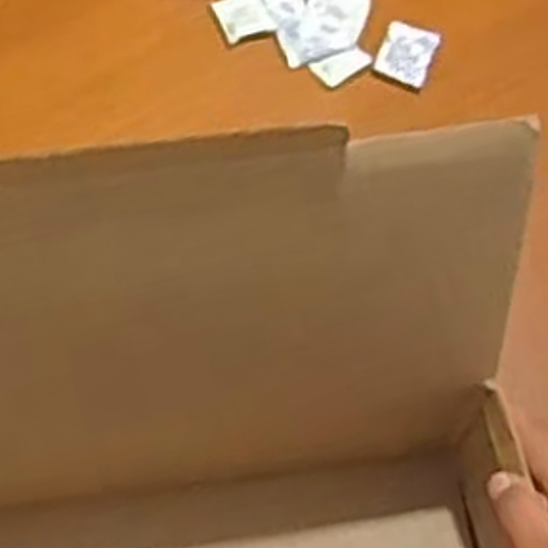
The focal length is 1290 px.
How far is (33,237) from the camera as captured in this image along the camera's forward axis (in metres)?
0.439

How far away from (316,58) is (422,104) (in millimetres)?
65

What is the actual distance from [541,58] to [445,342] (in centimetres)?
26.9

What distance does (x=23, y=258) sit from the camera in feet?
1.457

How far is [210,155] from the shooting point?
0.430 metres

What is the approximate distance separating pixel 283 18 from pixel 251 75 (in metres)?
0.041

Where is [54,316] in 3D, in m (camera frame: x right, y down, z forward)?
(-0.081, 0.015, 0.470)

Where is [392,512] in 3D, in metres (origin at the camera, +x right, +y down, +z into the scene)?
(0.056, 0.114, 0.616)

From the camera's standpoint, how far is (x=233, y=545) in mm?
611

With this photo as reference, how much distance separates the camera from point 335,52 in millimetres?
726

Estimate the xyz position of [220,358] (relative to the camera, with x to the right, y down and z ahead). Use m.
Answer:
(-0.021, 0.033, 0.512)

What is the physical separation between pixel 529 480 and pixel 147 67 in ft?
1.072

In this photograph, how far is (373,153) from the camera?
45.1 centimetres

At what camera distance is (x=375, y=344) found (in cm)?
51.8

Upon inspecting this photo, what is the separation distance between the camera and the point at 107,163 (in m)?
0.423

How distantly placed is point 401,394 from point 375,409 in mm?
16

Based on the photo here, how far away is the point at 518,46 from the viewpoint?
73.7cm
